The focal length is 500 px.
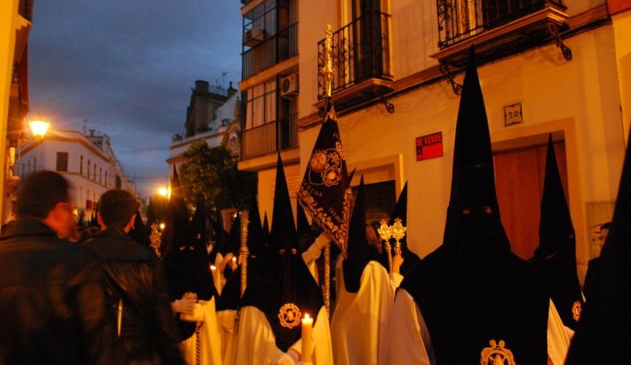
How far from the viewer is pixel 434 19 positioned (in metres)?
8.61

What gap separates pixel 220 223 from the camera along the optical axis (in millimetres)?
10008

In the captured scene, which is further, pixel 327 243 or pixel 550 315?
pixel 327 243

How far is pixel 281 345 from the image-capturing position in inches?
153

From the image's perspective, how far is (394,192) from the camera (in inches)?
379

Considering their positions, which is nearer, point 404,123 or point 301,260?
point 301,260

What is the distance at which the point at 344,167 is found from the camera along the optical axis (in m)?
4.68

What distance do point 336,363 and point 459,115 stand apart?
10.8 ft

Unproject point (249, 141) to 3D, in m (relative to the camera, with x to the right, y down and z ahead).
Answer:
(-2.24, -1.39, 17.05)

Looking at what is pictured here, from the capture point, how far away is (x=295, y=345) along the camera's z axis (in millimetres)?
3850

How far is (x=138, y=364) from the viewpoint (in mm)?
2664

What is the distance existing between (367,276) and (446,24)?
4.93m

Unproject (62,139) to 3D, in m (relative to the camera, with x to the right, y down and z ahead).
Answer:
(-21.65, -3.67, 42.94)

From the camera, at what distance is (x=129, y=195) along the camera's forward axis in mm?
3193

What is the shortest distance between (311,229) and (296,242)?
2349 millimetres

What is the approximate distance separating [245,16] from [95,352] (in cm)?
1716

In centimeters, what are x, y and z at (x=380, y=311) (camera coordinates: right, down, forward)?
(64, 128, 499)

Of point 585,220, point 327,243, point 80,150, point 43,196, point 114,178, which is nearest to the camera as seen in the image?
point 43,196

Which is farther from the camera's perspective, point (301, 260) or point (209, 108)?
point (209, 108)

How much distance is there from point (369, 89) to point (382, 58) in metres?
0.70

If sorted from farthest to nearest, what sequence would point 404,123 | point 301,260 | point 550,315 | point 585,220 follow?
point 404,123, point 585,220, point 301,260, point 550,315

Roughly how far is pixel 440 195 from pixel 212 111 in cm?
4098

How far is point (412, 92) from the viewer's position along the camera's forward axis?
8.99 metres
